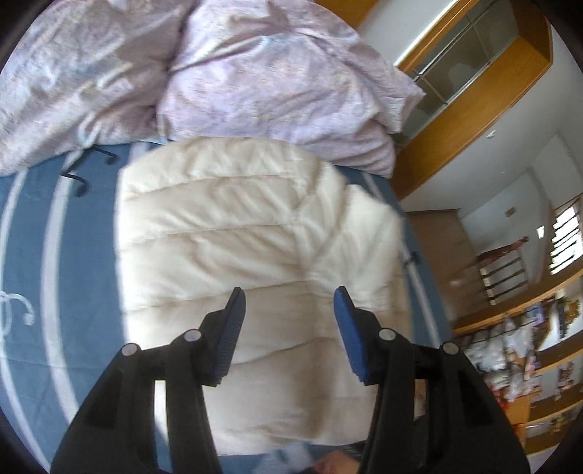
Query: Which is farther away in this picture, the point at column 248, row 118 or the point at column 412, row 214?
Result: Probably the point at column 412, row 214.
Query: Check whether the distance from the camera to the point at column 331, row 105 is below 600 mm.
Result: yes
Query: Give the depth of the point at column 377, row 257 relative to the camera.
Result: Close to 187 mm.
Query: Which one is deeper in the image, the point at column 440, row 76 or the point at column 157, row 354?
Result: The point at column 440, row 76 is further.
